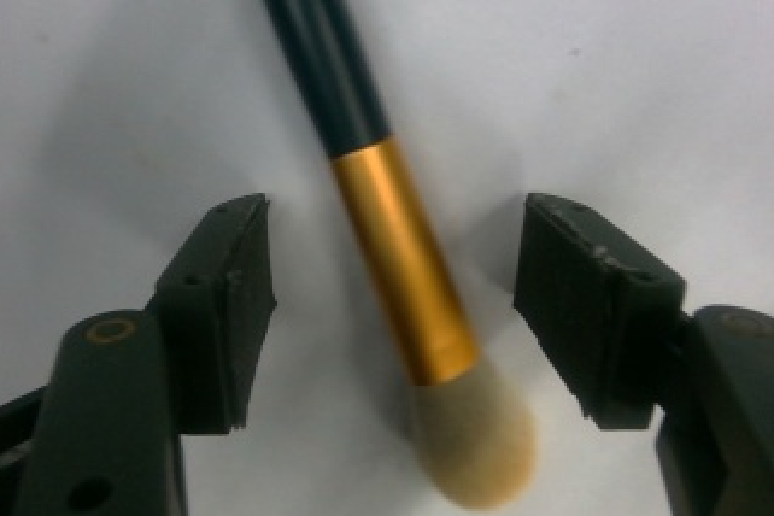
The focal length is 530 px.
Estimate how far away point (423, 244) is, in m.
0.091
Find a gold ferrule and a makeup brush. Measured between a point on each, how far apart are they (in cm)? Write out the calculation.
Gold ferrule: at (406, 268), depth ≈ 9.1 cm
Makeup brush: at (473, 427), depth ≈ 9.7 cm
Offset in the image plane ≈ 3.2 cm
Depth offset = 9.7 - 9.1 = 0.6 cm
Distance = sqrt(offset in the image plane^2 + depth offset^2) = sqrt(3.2^2 + 0.6^2) = 3.3 cm
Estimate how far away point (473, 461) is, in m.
0.095
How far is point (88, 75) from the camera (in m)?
0.089
